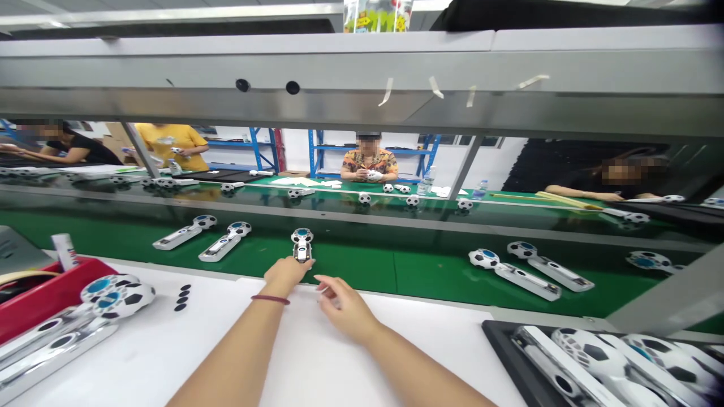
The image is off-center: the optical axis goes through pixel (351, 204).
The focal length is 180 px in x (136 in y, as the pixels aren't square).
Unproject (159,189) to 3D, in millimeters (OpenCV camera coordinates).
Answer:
(-1235, -132, 1147)

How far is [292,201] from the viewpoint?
1004 mm

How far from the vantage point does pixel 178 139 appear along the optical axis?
157.2 cm

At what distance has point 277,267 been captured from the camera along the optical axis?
14.47 inches

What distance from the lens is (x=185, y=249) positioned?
512mm

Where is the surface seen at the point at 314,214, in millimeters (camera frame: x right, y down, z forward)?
(-156, 61, 780)

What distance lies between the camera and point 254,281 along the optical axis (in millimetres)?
398

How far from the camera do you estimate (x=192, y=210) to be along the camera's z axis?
5.529 ft

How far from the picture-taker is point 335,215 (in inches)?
31.56

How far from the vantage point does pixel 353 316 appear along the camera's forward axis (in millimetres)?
270

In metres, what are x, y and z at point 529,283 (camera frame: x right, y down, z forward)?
(0.411, 0.241, 0.407)

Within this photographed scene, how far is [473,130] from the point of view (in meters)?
0.866
